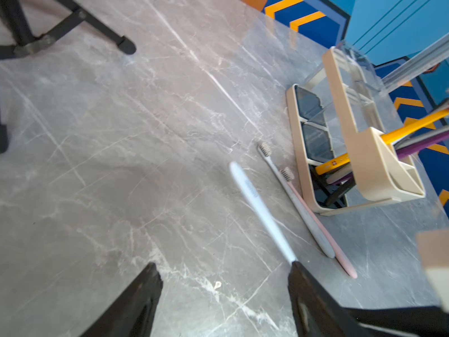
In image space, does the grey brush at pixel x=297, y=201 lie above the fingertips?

yes

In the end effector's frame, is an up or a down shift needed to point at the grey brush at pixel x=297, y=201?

down

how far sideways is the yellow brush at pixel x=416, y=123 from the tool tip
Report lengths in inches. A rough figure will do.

8 right

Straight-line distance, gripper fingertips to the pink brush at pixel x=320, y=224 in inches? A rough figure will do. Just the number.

9

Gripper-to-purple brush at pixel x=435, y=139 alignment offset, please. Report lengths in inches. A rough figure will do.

10 right and 0 up

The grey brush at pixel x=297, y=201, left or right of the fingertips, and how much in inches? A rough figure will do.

4 right

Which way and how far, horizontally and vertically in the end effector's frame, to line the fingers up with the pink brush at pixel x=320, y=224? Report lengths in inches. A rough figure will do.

6 right and 4 down

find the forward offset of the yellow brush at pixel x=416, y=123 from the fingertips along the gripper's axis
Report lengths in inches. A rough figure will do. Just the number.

6

